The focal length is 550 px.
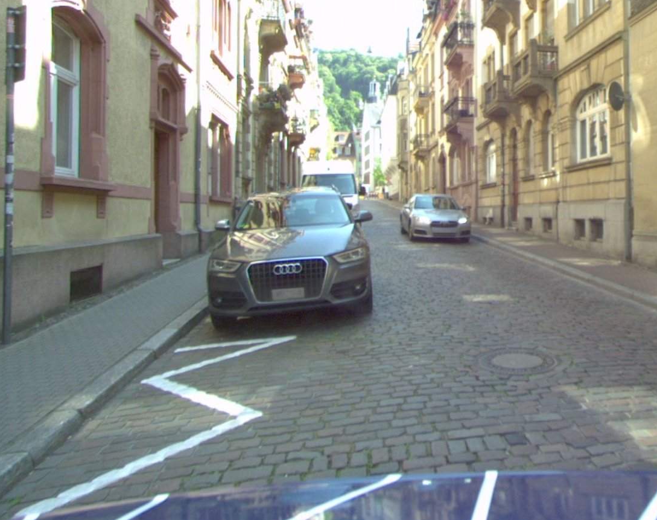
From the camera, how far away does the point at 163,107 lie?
40.2 ft

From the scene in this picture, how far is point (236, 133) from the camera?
59.9 feet

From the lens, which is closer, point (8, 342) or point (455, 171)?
point (8, 342)

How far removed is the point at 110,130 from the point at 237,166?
923 cm

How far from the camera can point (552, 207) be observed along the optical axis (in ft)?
47.5

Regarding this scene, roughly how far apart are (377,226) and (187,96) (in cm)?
1282

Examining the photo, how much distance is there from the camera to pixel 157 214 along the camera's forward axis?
40.6 feet

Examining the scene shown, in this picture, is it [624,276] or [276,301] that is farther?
[624,276]

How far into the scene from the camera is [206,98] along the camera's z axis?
14734 mm

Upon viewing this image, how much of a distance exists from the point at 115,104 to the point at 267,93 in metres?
13.0

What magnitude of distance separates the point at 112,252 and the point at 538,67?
40.7ft

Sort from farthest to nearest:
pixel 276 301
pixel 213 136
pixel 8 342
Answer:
pixel 213 136 > pixel 8 342 > pixel 276 301

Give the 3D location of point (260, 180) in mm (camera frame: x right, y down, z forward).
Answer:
(-2407, -3290, 23977)

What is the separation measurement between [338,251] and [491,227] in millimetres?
15189

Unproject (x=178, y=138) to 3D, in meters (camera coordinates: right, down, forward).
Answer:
(-2.82, -2.53, 12.47)

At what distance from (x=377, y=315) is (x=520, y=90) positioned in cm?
1036

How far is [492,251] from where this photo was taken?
1443cm

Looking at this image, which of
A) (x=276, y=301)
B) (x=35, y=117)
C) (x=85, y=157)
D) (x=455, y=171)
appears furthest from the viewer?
(x=455, y=171)

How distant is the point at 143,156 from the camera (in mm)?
10712

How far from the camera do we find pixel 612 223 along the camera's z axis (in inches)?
416

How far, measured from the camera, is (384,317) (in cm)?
732

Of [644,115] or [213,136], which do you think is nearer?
[644,115]

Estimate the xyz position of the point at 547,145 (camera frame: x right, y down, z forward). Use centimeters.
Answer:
(654, -336, 1519)
